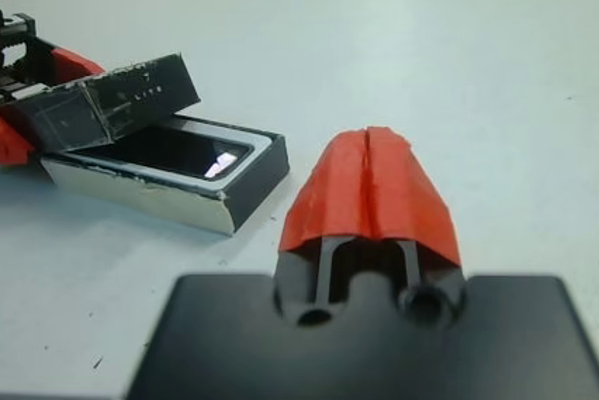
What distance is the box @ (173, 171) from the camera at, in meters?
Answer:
It's roughly 0.178 meters from the lens.
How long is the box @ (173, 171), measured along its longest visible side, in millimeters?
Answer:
Around 90 millimeters, longest side.
